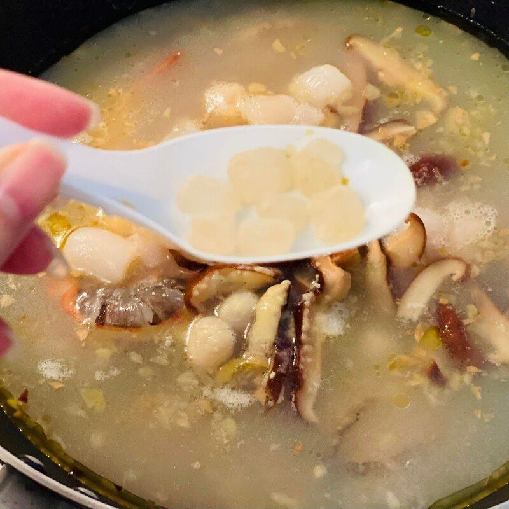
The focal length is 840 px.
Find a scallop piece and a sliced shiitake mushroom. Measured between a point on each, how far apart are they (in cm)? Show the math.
Scallop piece: pixel (279, 111), depth ≈ 32.3 cm
Sliced shiitake mushroom: pixel (306, 357), depth ≈ 28.3 cm
Difference across the image ≈ 9.1 cm
Depth difference = 32.3 - 28.3 = 4.0 cm
Total distance = sqrt(difference across the image^2 + depth difference^2) = sqrt(9.1^2 + 4.0^2) = 9.9 cm
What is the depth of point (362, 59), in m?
0.347
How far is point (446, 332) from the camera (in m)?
0.290
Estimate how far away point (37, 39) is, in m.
0.343
